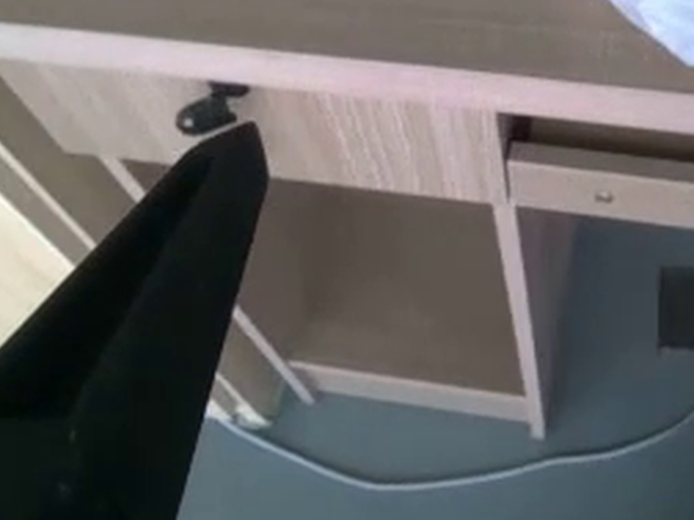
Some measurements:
[INFO] distance from camera to the spot at (535, 309): 750 mm.
[INFO] distance between the spot at (508, 337) and the spot at (298, 64): 593 mm.
[INFO] true distance the spot at (516, 160) to the spot at (70, 460): 426 mm.
[INFO] distant one of the spot at (298, 64), the spot at (70, 460): The spot at (298, 64).
[INFO] distance between the spot at (442, 276) and the spot at (535, 309): 263 mm.
[INFO] measured depth of the spot at (676, 416): 998 mm.
[INFO] range to the spot at (516, 160): 489 mm.
